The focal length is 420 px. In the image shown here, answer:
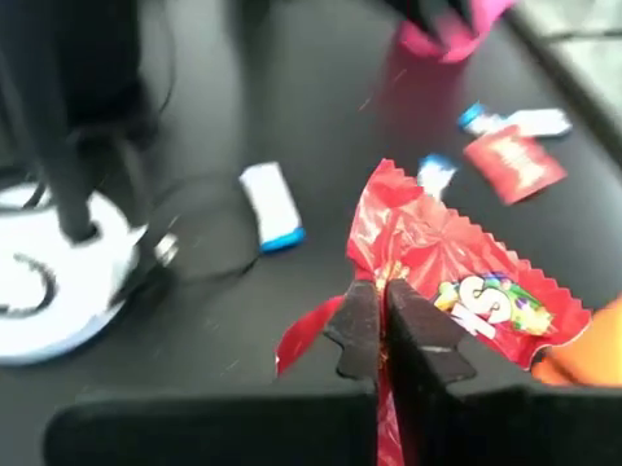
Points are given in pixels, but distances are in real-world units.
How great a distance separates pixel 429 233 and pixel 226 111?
35.7cm

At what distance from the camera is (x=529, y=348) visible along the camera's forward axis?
0.12 meters

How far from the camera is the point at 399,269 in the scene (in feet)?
0.39

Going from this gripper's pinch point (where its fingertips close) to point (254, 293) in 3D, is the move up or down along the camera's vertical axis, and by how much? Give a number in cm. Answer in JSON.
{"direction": "down", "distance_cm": 3.1}

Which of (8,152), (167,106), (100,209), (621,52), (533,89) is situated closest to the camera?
(100,209)

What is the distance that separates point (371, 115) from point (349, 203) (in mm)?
128

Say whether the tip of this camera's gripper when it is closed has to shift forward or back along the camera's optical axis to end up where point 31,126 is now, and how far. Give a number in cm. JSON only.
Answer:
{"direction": "forward", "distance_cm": 10.2}

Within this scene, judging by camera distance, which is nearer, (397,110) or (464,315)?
(464,315)

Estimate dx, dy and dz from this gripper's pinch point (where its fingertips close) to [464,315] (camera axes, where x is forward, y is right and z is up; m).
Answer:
(0.008, 0.025, -0.006)

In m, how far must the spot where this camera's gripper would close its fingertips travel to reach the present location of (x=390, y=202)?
0.04

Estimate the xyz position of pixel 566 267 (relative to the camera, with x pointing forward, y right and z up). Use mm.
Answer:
(399, 255, -34)

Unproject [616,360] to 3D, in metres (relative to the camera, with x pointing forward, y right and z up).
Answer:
(0.211, 0.163, -0.068)

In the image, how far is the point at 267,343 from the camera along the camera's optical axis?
1.059ft

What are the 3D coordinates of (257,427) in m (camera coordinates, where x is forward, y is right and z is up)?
(0.035, -0.004, -0.016)

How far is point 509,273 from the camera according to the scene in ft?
0.41

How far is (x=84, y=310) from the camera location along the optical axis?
11.09 inches

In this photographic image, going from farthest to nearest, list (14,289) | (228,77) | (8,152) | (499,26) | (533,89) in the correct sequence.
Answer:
(499,26), (533,89), (228,77), (8,152), (14,289)

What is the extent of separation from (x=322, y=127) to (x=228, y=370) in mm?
263

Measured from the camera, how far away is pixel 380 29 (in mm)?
558

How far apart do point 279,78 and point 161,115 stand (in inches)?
5.38

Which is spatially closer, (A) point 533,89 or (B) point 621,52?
(A) point 533,89

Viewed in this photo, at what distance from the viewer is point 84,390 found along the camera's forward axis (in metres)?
0.29

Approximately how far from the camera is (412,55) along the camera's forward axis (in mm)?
540

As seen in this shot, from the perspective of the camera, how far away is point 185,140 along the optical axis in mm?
411

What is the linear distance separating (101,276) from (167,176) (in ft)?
0.41

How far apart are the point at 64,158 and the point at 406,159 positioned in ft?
1.03

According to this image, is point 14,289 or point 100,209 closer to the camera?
point 14,289
